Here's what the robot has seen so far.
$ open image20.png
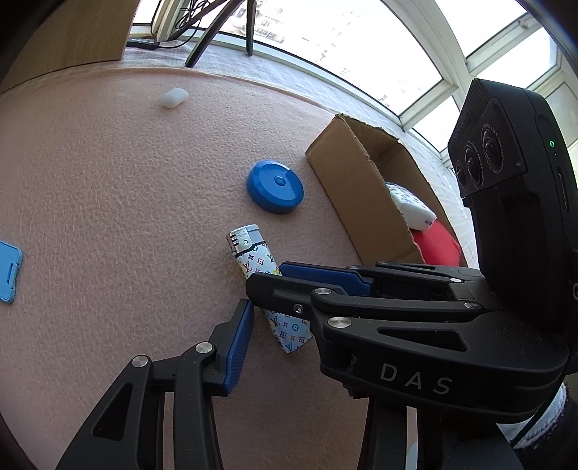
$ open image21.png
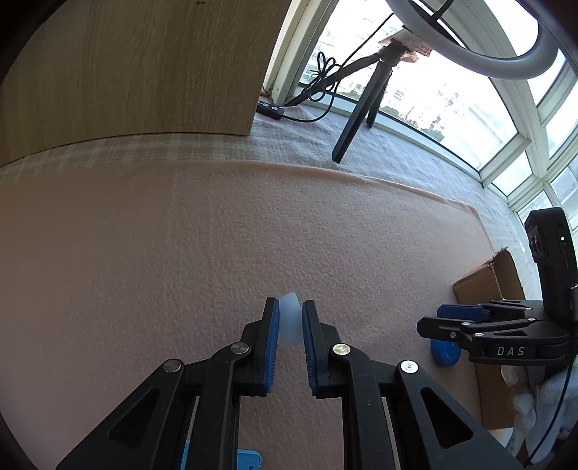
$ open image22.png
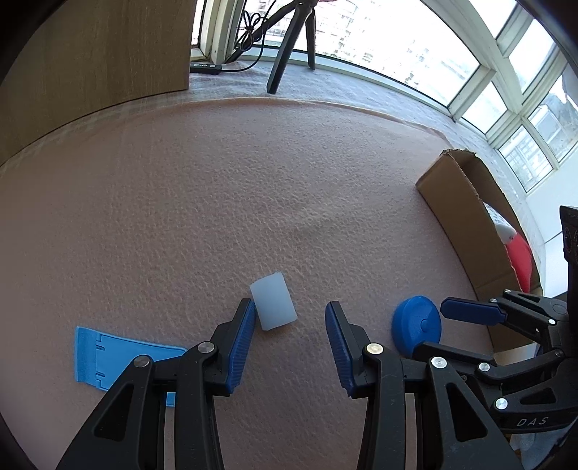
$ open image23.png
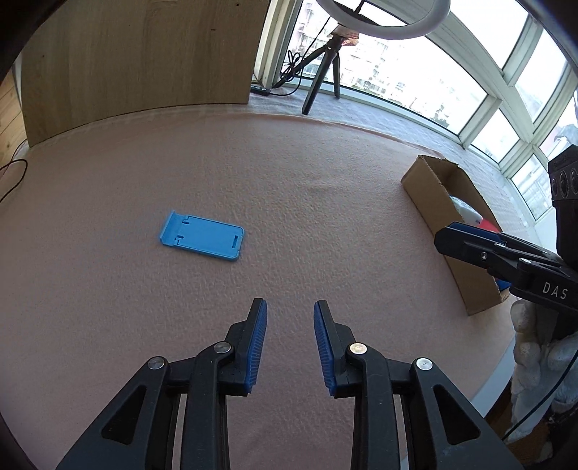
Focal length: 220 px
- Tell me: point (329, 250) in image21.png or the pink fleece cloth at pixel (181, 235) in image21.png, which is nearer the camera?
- the pink fleece cloth at pixel (181, 235) in image21.png
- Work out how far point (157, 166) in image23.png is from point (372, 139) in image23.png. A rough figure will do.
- around 40 cm
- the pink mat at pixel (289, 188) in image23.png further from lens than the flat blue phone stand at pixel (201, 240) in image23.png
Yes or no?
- yes
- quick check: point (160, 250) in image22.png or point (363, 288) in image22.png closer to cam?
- point (160, 250) in image22.png
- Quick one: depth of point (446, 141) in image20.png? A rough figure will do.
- around 103 cm
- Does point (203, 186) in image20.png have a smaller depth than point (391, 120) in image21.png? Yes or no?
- yes
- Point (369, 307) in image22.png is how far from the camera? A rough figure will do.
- around 15 cm
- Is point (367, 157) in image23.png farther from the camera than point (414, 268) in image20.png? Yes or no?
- yes
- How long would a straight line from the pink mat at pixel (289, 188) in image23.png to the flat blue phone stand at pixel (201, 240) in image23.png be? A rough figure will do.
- around 12 cm
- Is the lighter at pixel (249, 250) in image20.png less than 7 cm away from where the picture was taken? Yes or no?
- no
